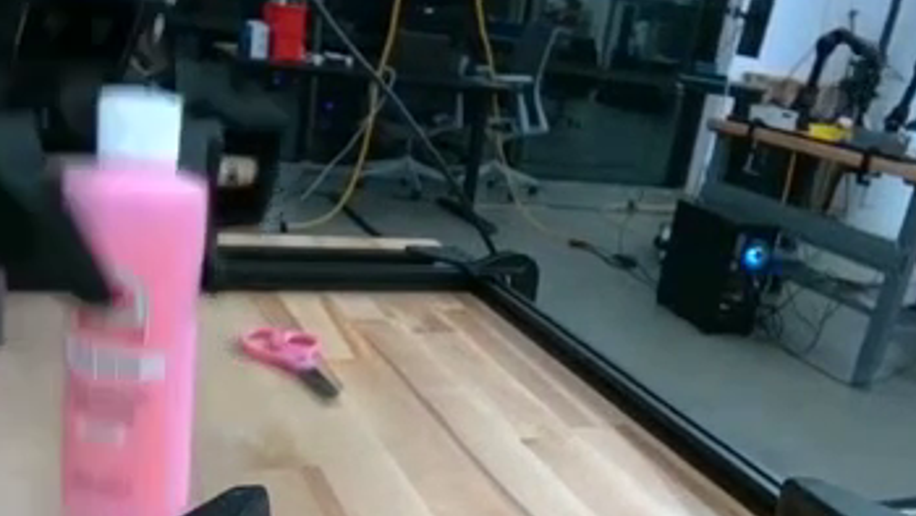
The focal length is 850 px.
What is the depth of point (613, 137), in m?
5.042
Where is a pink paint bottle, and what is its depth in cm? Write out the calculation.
Location: (134, 197)
Edge pixels: (74, 315), (194, 315)
Size in pixels = 194 − 74 = 120 px
Physical size ≈ 4.1 cm
Depth = focal length × physical size ÷ size in pixels = 850 × 4.1 ÷ 120 = 29.0 cm
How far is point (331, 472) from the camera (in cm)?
46.3
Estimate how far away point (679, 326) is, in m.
3.469
